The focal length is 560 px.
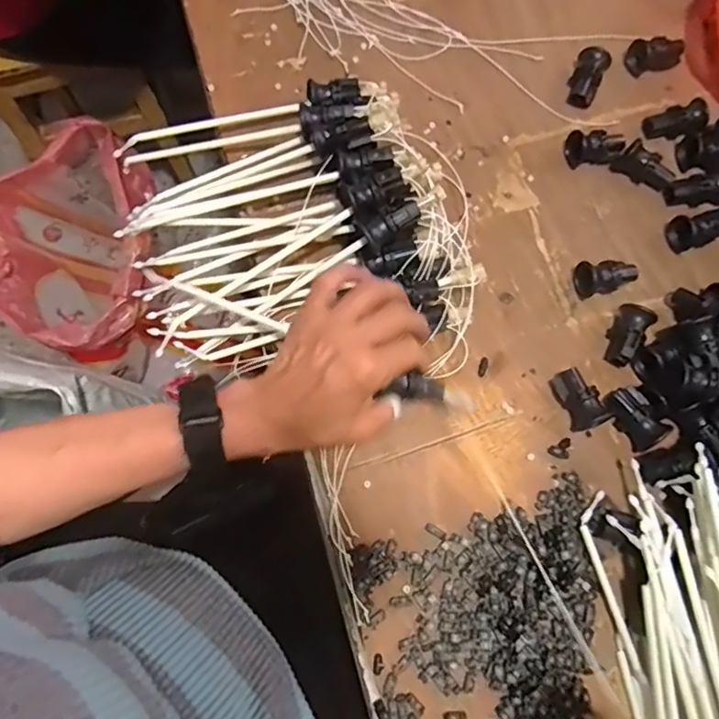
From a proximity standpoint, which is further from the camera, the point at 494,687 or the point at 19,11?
the point at 19,11

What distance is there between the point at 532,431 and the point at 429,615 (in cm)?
15.6

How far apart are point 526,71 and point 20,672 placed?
1.883 ft

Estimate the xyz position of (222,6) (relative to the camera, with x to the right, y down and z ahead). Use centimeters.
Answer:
(-13.3, -34.2, 54.0)

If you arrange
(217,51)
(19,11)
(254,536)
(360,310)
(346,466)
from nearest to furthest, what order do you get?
(360,310) → (346,466) → (254,536) → (217,51) → (19,11)

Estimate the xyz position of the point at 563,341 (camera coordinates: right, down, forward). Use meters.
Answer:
(0.166, -0.015, 0.454)

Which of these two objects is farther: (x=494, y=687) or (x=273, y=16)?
(x=273, y=16)

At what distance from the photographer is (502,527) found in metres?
0.407

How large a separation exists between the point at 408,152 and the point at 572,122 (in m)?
0.176

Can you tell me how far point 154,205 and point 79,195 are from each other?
0.400 m

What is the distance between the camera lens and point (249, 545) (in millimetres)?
460

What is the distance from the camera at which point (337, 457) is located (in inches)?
16.33

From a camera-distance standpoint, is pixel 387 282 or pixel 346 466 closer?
pixel 387 282

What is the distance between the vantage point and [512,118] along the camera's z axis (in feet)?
1.673

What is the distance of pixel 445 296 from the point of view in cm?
44.1

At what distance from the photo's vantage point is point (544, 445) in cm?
43.1

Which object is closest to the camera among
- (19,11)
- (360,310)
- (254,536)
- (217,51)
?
(360,310)

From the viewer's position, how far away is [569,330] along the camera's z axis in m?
0.457

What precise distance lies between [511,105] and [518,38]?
0.076 m

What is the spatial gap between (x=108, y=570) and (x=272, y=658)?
12.5cm

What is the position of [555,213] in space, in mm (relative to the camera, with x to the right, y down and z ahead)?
(171, -128, 486)

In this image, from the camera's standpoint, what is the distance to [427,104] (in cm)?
51.2

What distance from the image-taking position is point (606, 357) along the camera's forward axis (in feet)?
1.467
